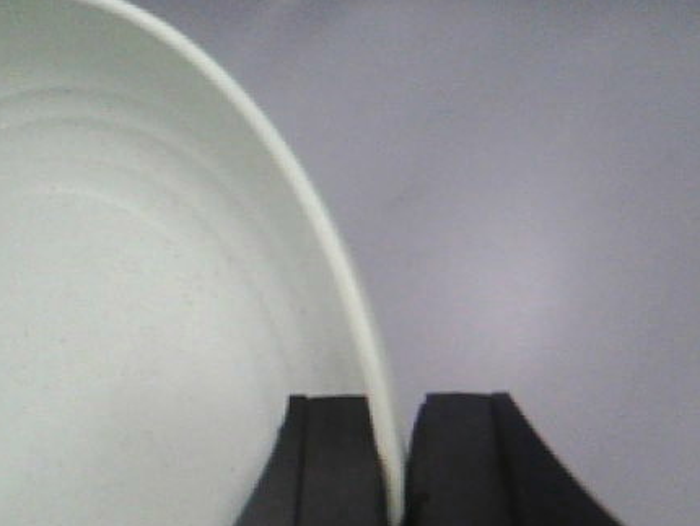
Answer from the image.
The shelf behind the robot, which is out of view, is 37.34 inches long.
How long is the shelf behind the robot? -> 37.34 inches
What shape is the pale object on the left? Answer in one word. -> Round
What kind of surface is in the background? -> It is a plain, smooth-looking greyish-purple surface.
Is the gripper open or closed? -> It is nearly closed, with only a narrow gap between its fingers at the rim of the pale object.
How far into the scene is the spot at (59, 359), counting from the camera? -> 167 millimetres.
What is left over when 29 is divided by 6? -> The remainder is 5, because 6 times 4 is 24.
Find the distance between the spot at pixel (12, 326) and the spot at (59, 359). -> 13 millimetres.
